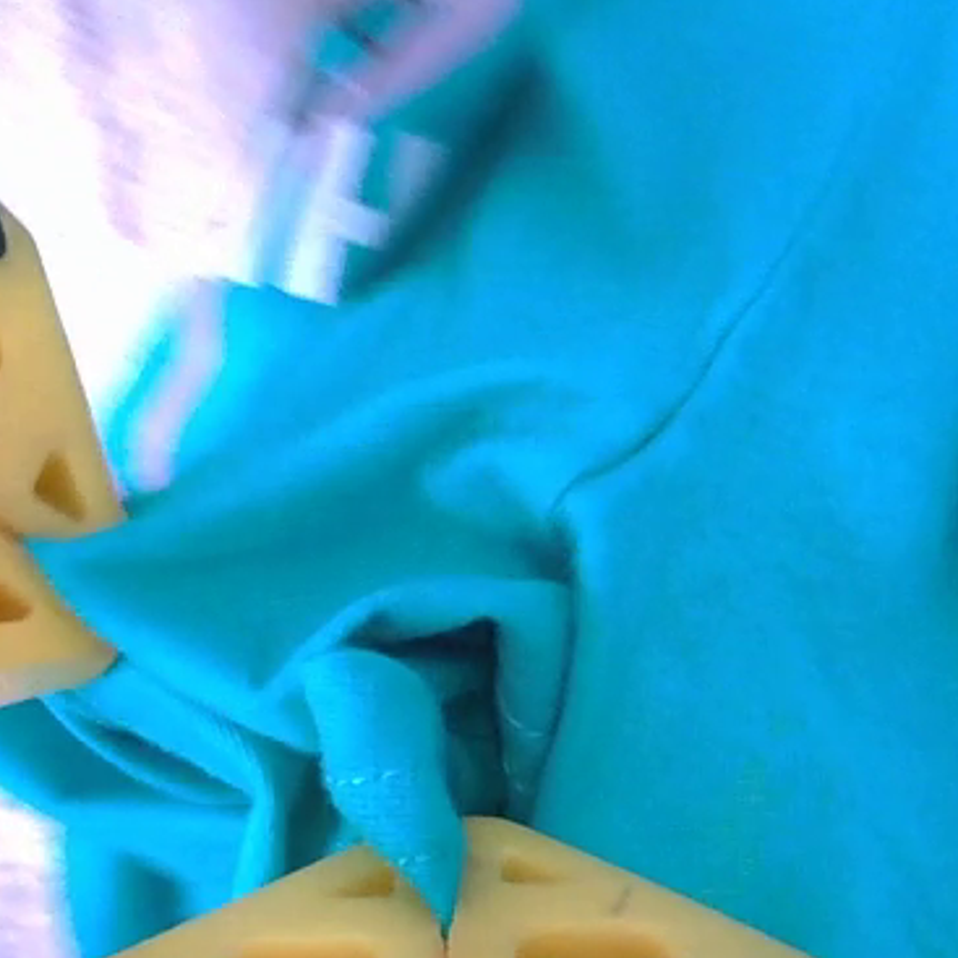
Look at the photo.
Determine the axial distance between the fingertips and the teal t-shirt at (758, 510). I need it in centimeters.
5.9cm

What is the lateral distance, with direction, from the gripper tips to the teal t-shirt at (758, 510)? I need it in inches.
right: 1.8in

